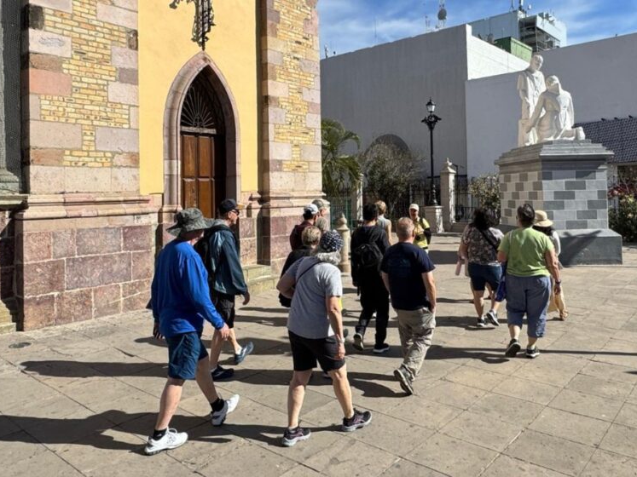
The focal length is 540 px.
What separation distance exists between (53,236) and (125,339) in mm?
1856

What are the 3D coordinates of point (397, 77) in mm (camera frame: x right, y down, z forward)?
(5287, -10710, 35689)

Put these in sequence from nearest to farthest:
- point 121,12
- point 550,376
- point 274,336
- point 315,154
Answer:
point 550,376 < point 274,336 < point 121,12 < point 315,154

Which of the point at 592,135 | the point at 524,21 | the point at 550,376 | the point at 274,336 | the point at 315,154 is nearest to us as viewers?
the point at 550,376

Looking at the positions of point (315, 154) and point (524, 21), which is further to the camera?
point (524, 21)

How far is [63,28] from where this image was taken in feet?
24.6

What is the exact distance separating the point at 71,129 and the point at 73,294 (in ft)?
7.59

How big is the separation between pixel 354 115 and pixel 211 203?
29.3 meters

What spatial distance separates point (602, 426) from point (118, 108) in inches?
292

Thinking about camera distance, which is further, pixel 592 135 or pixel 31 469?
pixel 592 135

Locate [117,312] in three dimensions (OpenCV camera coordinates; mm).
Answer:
(-3026, 1109, 8107)

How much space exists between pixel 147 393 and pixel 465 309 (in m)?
5.08

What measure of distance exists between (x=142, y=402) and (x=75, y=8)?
19.2 feet

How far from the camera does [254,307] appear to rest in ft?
28.6

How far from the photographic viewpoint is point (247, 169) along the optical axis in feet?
34.5

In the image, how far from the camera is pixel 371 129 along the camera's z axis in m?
37.2

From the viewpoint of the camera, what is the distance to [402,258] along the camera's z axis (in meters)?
4.93

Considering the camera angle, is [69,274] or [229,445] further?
[69,274]

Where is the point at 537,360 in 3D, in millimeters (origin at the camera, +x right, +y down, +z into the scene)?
(2336, 1304, 5691)

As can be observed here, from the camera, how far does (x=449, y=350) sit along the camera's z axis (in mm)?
6131

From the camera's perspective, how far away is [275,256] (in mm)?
10714

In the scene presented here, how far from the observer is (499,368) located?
5.48 m

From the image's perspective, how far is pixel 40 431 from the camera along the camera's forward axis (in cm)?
416
